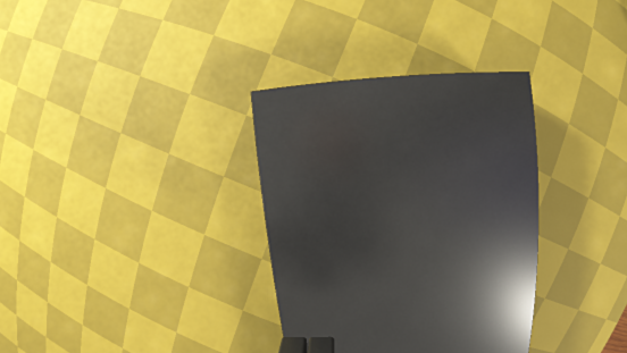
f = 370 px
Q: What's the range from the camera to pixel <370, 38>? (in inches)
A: 7.9 in
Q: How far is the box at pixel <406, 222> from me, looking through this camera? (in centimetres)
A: 16.0 cm
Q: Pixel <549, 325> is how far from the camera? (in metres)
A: 0.212 m
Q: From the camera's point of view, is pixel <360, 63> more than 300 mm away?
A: no
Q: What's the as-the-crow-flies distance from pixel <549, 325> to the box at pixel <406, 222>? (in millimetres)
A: 165 mm
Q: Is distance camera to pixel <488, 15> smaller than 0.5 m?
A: yes
